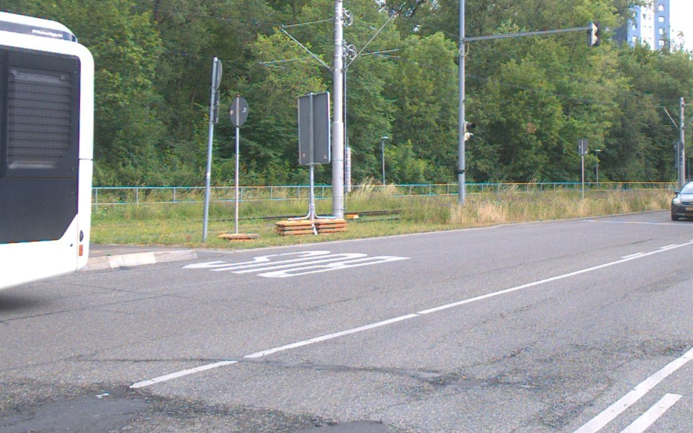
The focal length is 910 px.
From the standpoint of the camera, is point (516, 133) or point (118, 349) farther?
point (516, 133)

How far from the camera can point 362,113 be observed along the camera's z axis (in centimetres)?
5469

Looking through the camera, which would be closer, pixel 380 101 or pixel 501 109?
pixel 380 101

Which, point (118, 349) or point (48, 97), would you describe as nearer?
point (118, 349)

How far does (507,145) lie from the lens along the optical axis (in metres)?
77.1

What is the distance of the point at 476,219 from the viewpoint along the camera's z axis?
27.4 meters

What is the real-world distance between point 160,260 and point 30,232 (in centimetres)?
535

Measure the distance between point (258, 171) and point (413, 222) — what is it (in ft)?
87.3

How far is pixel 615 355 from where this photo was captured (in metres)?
7.90

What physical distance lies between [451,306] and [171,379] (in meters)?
4.62

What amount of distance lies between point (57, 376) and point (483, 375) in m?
3.28

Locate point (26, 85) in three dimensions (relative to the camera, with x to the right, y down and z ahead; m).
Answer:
(-3.43, -1.35, 9.95)

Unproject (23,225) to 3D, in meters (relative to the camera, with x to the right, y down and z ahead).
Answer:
(-3.41, 0.09, 9.85)

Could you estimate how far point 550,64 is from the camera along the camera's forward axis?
7572cm

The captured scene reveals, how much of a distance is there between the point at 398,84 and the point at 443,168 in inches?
278

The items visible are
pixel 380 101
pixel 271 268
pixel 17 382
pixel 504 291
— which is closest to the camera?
pixel 17 382

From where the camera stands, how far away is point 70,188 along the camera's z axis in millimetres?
10476

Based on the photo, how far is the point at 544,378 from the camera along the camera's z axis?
279 inches

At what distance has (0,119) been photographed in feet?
31.3

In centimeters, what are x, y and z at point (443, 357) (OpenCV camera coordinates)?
(85, 116, 795)

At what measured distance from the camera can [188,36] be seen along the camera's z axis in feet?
196

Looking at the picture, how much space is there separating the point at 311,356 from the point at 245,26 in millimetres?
61774

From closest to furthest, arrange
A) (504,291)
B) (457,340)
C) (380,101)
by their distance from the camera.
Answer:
(457,340) → (504,291) → (380,101)
